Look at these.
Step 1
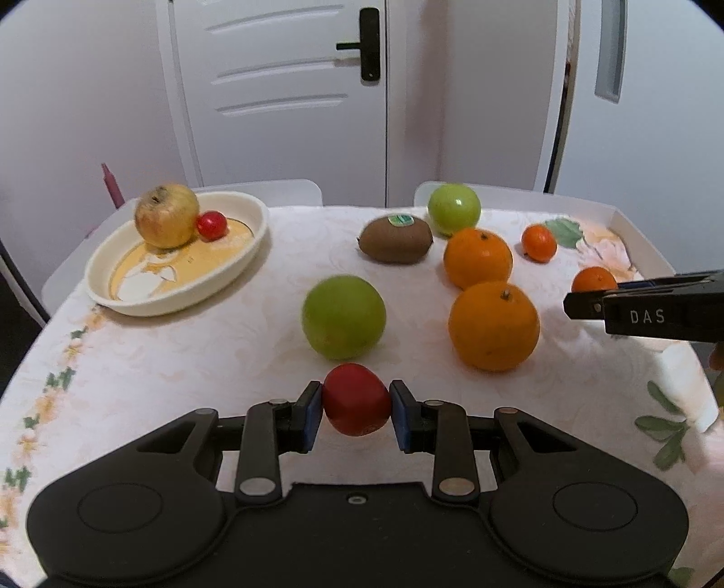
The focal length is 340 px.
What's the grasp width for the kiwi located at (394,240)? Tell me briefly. Looks like 0.04 meters.
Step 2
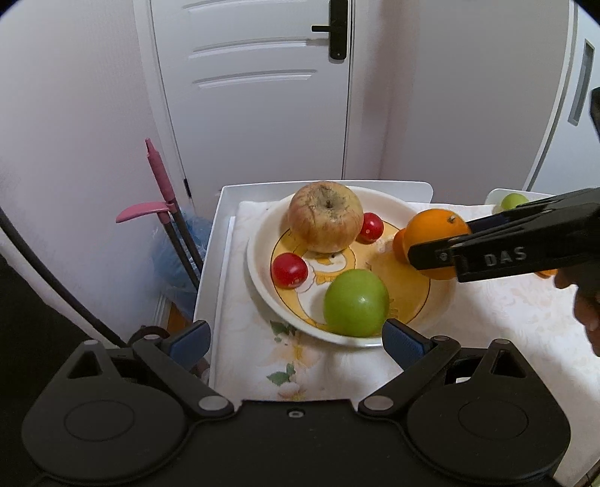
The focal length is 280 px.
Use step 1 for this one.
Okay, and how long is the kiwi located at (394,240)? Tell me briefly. That's around 0.07 meters.
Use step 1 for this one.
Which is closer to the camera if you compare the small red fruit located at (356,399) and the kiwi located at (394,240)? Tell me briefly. The small red fruit is in front.
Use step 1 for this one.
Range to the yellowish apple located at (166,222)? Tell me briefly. Estimated at 0.29 meters.
